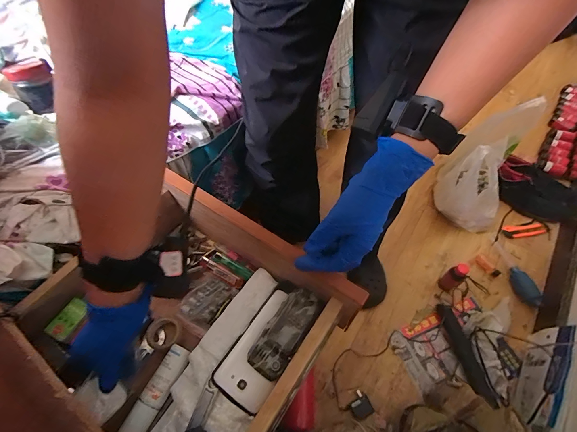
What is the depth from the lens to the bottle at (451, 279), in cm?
80.1
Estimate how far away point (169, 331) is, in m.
0.43
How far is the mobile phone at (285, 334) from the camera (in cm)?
39.1
